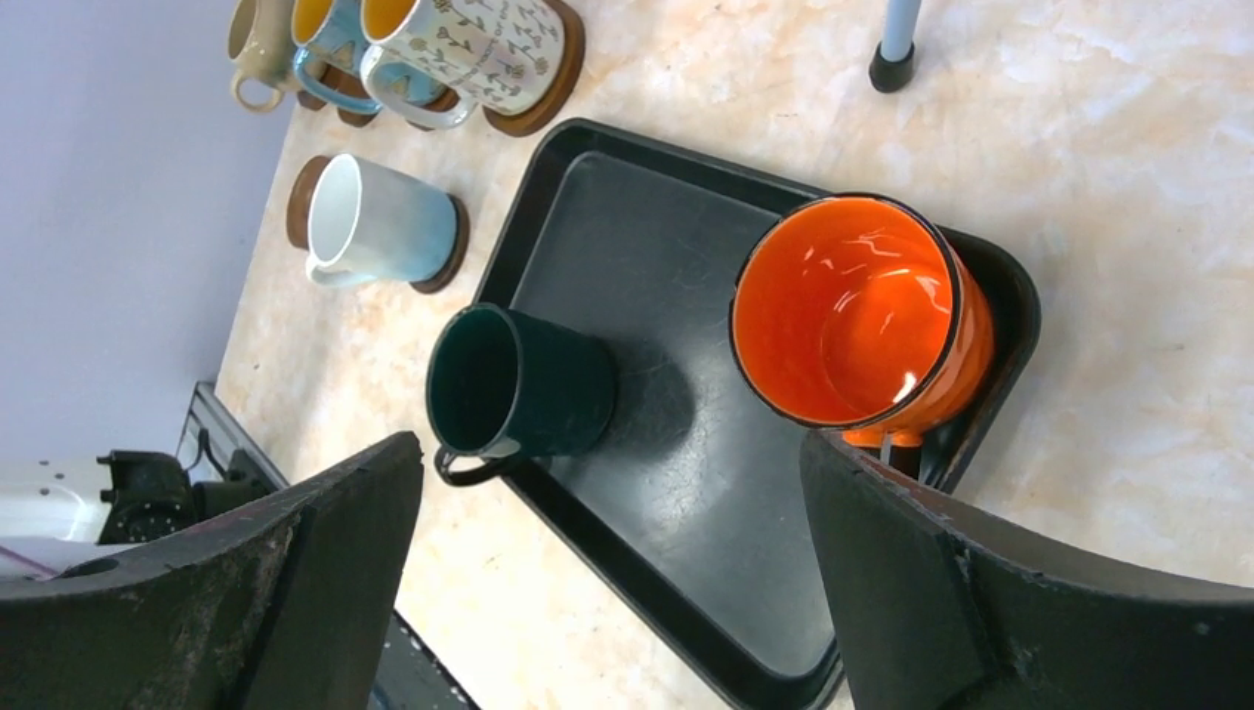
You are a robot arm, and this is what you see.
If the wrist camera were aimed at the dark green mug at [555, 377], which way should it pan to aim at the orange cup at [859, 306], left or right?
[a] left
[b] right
b

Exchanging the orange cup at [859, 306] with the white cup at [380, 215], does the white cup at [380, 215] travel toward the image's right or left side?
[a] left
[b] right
b

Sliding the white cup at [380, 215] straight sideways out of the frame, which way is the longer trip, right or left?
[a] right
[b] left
a

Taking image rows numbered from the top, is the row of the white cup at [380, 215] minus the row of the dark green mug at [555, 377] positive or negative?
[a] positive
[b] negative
b

